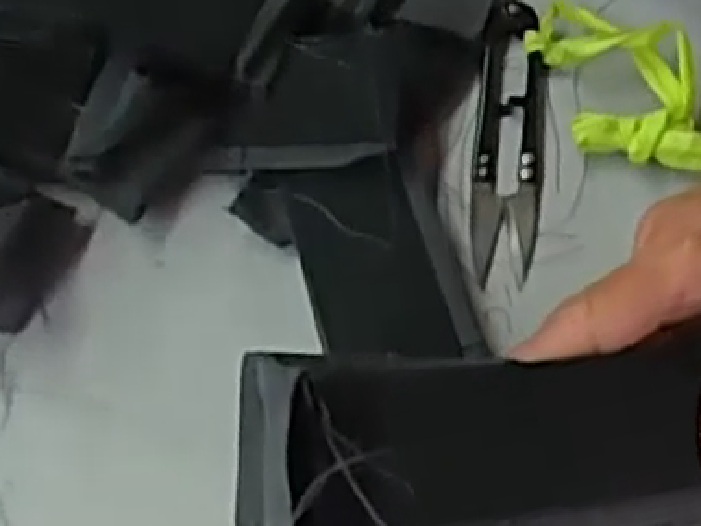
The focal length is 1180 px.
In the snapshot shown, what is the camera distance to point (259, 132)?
0.38m

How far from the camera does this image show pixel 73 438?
376 millimetres

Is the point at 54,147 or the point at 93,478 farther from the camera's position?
the point at 54,147

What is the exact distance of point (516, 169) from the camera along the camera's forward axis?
0.40 metres

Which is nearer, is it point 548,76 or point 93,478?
point 93,478

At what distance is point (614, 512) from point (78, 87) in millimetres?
224

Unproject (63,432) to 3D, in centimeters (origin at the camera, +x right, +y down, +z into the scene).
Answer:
(-8.5, 5.0, 37.6)

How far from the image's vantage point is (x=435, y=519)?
29.1cm

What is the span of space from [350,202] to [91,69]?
0.10 m

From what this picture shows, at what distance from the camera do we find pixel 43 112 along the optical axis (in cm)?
40.4

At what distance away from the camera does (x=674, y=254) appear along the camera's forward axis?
0.32 m

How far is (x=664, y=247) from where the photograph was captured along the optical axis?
0.32m

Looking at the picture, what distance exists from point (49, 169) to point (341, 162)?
0.307ft

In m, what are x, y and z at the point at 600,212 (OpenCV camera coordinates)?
(0.083, -0.017, 0.387)

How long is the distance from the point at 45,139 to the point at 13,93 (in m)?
0.02

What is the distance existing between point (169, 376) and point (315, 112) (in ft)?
0.31

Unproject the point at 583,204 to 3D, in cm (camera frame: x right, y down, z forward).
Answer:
(7.8, -1.9, 38.9)

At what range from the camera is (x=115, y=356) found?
0.38m

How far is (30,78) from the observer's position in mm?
401

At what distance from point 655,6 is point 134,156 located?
19.2 centimetres
